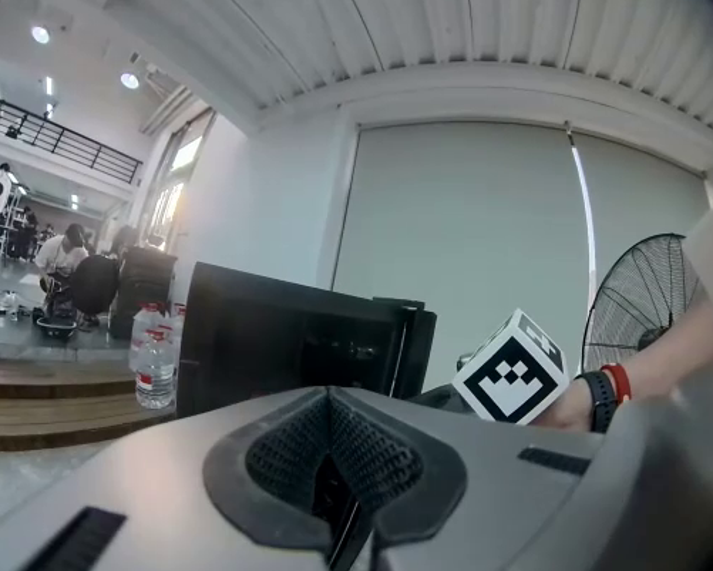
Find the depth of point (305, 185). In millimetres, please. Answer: ~1681 millimetres
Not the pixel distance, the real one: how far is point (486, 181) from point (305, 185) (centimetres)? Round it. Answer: ~144 centimetres
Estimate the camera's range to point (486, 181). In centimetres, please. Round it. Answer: ~145 centimetres
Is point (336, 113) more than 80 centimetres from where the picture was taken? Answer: Yes
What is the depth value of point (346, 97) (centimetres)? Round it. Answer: ~163 centimetres
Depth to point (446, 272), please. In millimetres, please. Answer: ~1488 millimetres
